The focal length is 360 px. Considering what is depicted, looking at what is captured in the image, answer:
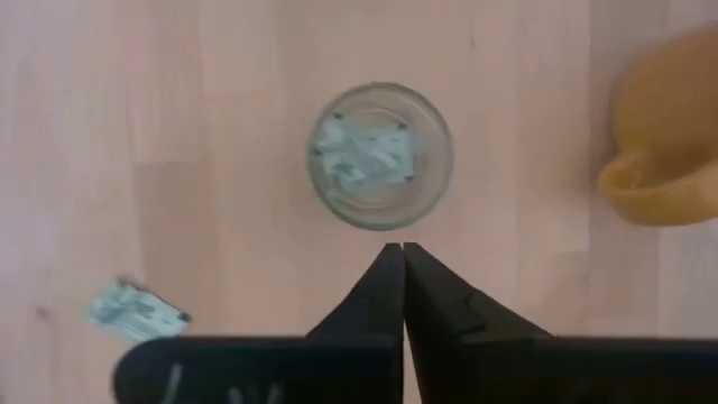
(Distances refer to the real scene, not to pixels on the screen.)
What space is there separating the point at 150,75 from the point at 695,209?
10.77 inches

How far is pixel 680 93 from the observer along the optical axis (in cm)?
18.2

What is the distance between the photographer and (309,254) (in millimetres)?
217

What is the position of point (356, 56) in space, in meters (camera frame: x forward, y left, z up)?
(0.208, 0.001, 0.083)

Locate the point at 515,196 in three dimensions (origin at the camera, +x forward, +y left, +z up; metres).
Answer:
(0.223, -0.096, 0.003)

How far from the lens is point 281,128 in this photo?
0.208 meters

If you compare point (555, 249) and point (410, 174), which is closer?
point (410, 174)

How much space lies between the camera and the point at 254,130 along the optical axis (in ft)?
0.679

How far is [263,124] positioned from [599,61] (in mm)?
205

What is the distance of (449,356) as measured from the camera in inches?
2.27

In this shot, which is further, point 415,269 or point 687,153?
point 687,153

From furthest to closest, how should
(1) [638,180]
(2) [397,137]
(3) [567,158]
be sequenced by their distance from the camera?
(3) [567,158]
(1) [638,180]
(2) [397,137]

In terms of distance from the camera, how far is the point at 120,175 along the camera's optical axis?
0.204m

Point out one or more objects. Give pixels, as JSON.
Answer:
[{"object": "small glass cup", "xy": [379, 155]}]

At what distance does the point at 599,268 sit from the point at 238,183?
23.2 centimetres

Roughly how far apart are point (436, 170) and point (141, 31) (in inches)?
6.92

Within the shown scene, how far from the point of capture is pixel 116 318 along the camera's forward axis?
21.0 cm

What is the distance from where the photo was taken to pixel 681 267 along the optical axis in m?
0.237
